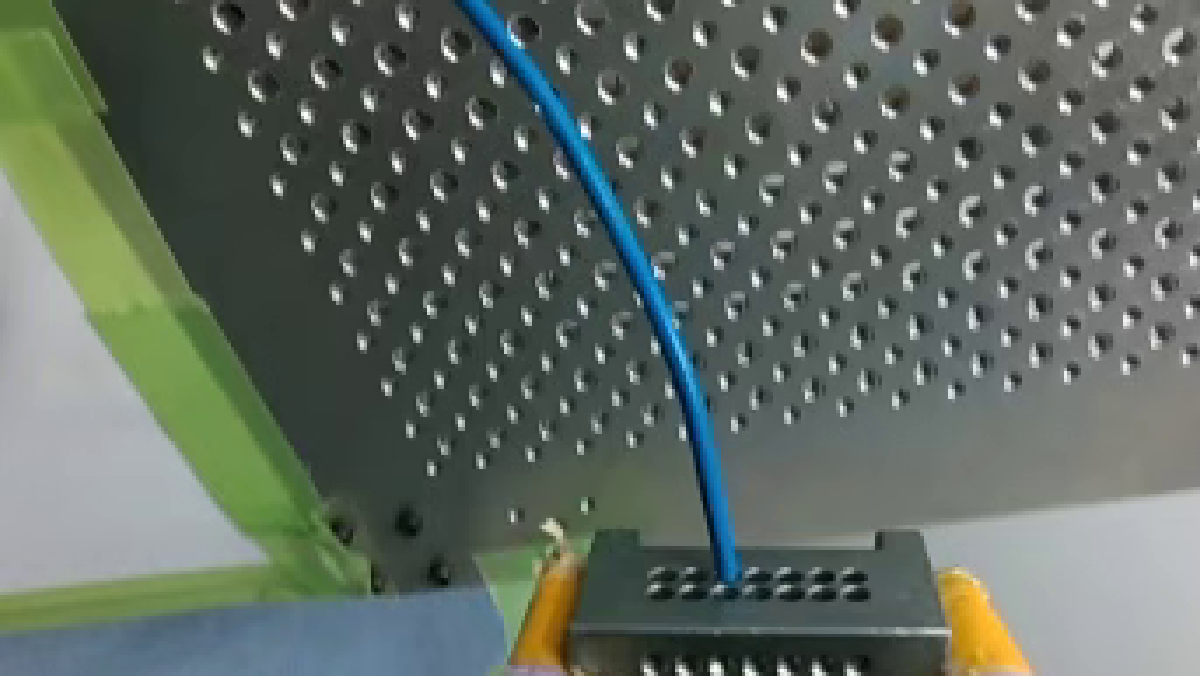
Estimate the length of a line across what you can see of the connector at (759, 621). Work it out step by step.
Actual size ≈ 4.4 cm
Endpoints: (572, 619), (946, 623)
Size in pixels = sqrt((946 - 572)^2 + (623 - 619)^2) = 374 px
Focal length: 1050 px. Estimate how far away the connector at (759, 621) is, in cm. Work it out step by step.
Depth = focal length * actual size / size in pixels = 1050 * 4.4 / 374 = 12.4 cm
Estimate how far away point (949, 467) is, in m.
0.40
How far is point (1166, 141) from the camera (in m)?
0.32
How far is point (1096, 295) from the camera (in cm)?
35.7
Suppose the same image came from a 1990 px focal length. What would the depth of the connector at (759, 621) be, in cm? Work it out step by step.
Depth = focal length * actual size / size in pixels = 1990 * 4.4 / 374 = 23.4 cm
